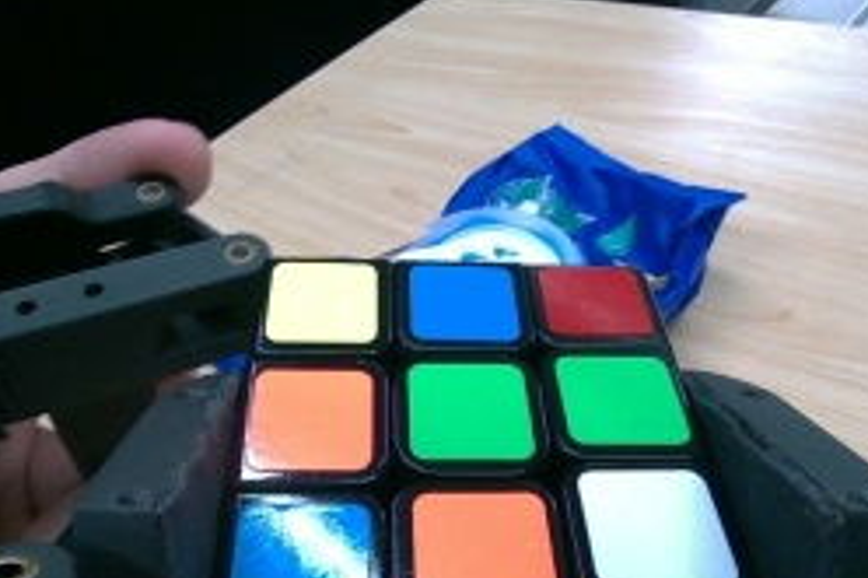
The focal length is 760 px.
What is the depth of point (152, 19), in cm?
90.8
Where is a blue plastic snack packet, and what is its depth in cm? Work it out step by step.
Location: (554, 208)
Opposite edges: (458, 187), (708, 243)
Span in pixels = √((708 − 458)² + (243 − 187)²) = 256 px
Real span ≈ 11.3 cm
Depth = focal length × real span / span in pixels = 760 × 11.3 / 256 = 33.5 cm
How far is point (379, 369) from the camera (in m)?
0.094
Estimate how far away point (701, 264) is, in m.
0.285
